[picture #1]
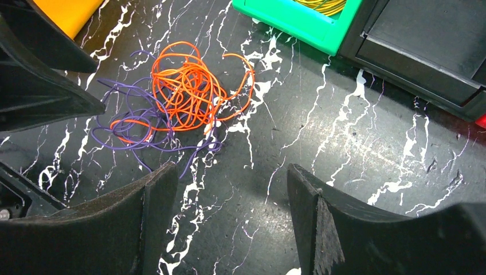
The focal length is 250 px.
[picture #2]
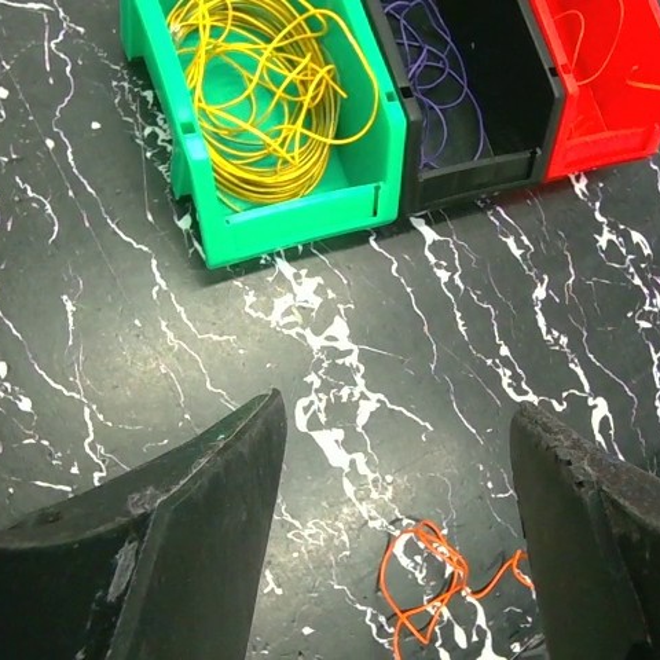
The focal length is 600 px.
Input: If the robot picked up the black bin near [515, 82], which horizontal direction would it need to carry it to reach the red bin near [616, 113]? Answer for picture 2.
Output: right
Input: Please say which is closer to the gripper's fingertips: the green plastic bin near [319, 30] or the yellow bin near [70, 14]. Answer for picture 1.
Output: green plastic bin
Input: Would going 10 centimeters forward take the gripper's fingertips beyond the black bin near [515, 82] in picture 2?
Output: No
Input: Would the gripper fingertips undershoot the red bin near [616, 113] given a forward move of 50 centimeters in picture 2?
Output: No
